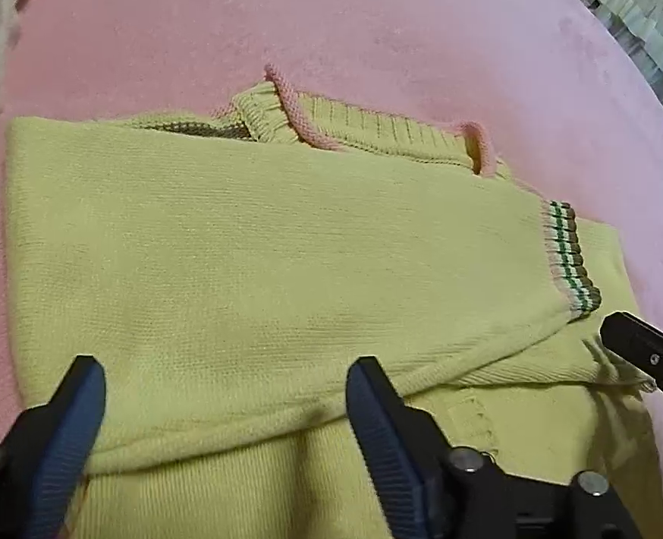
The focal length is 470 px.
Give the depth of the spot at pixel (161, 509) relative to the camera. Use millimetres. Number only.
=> 114
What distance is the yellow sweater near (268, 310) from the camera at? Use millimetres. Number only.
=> 153
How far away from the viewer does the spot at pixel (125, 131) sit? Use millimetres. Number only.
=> 156
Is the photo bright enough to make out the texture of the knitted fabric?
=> Yes, the lighting is bright enough to show the knit texture.
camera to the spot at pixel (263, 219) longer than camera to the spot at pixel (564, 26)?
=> No.
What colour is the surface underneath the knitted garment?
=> Pink
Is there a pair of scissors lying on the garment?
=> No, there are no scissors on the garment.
